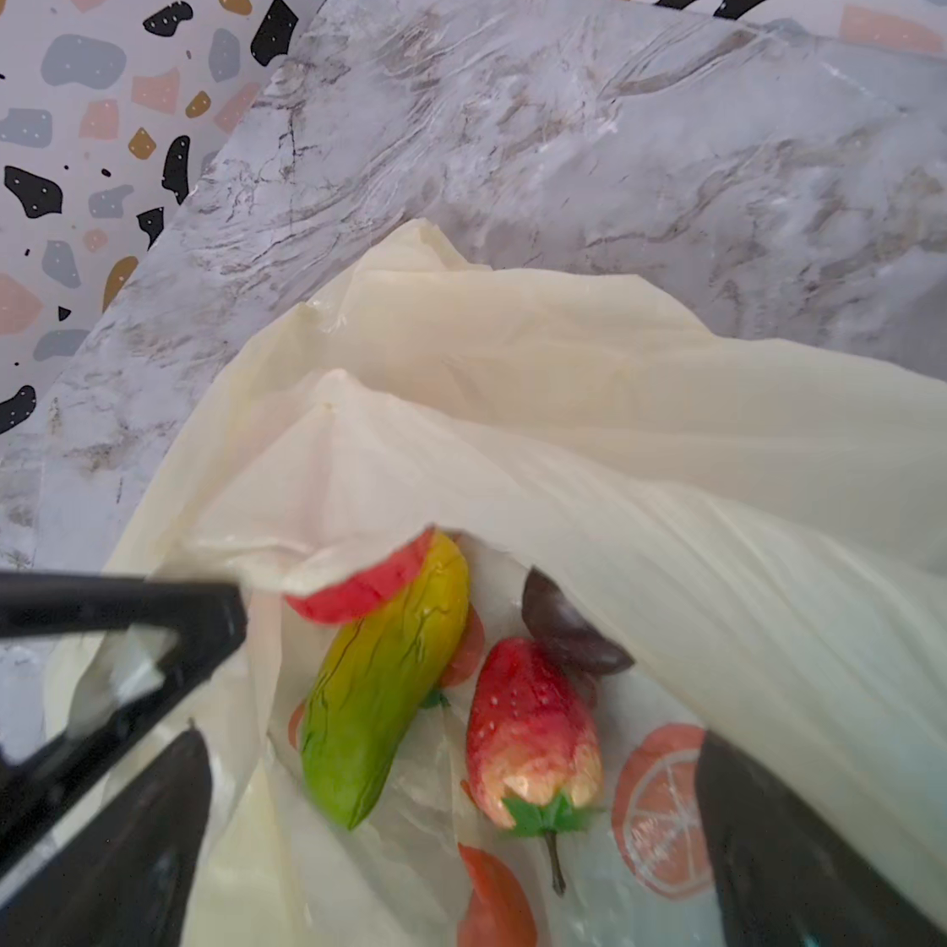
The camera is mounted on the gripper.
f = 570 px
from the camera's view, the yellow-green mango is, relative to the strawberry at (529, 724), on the left.
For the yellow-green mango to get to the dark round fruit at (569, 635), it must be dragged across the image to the right.
